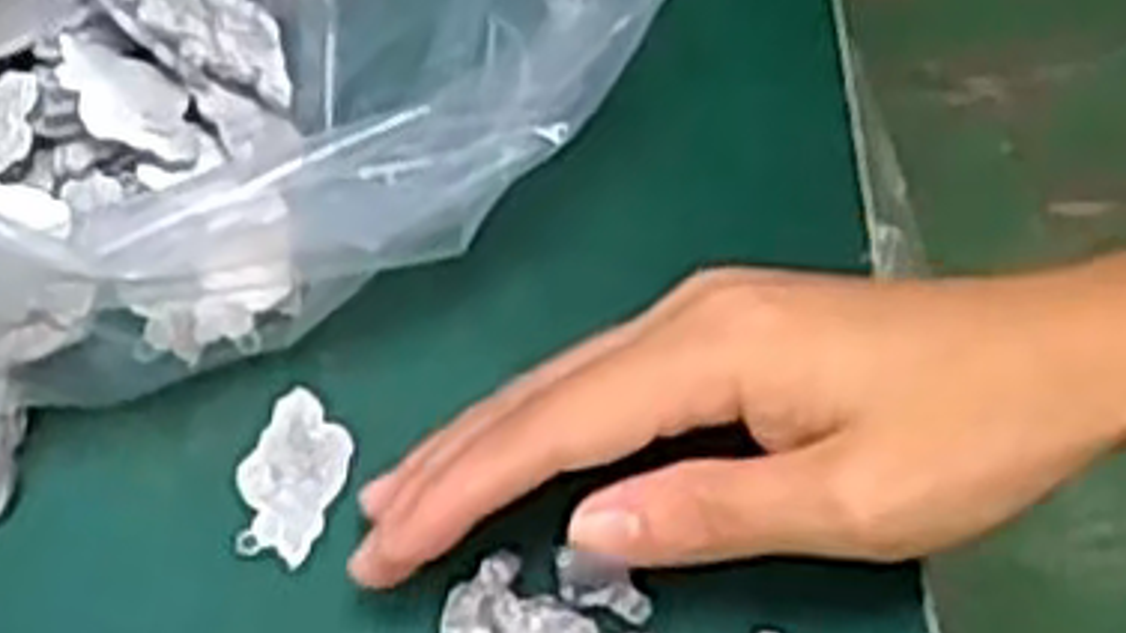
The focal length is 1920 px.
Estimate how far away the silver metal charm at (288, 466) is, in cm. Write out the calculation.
Endpoints: (316, 394), (238, 553)
Physical size ≈ 3.8 cm
Size in the image = √((316 − 238)² + (553 − 394)²) = 177 px
Distance from the camera = focal length × physical size ÷ size in the image = 1920 × 3.8 ÷ 177 = 41.2 cm
